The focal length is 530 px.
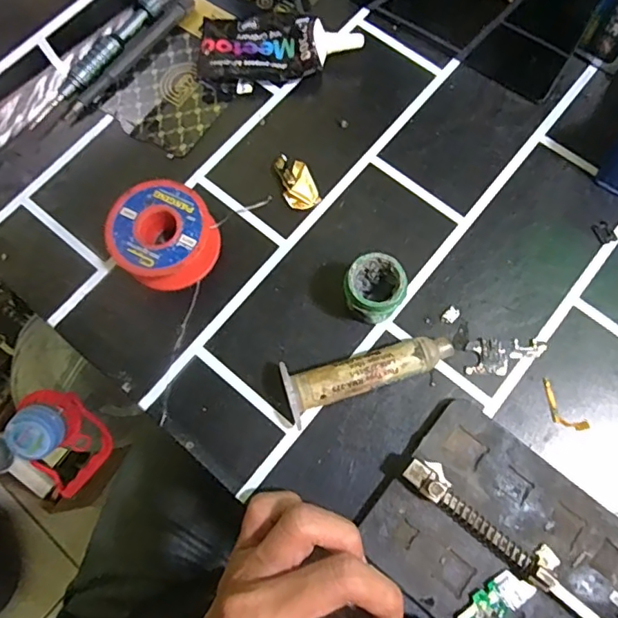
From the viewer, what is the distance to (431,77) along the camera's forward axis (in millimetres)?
326

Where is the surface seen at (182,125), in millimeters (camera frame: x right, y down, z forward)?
(-77, -113, 323)

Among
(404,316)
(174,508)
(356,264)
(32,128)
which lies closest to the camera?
(356,264)

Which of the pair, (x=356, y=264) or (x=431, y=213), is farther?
(x=431, y=213)

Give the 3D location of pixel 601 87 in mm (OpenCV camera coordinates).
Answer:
(183, -138, 317)

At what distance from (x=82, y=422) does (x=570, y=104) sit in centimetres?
61.5

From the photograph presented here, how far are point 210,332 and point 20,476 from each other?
0.810 meters

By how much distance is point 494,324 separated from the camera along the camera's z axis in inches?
11.09

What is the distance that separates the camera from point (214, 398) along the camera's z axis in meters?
0.280

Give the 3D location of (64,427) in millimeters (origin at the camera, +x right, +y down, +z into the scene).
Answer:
(-291, 141, 648)

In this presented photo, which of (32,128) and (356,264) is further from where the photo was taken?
(32,128)

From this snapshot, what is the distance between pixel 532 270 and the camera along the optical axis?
0.288m

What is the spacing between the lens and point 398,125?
12.53 inches

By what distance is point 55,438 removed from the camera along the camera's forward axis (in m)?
0.624

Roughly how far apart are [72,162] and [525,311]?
0.913ft

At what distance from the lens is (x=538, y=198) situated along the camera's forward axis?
11.80 inches

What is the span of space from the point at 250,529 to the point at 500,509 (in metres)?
0.118

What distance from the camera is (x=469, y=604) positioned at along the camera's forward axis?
241mm

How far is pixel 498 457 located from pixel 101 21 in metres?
0.344

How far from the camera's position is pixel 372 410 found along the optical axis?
274mm

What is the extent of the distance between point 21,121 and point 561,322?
33.5 centimetres

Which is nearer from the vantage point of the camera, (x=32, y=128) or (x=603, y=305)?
(x=603, y=305)

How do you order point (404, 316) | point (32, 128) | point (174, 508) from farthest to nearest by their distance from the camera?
point (174, 508) → point (32, 128) → point (404, 316)
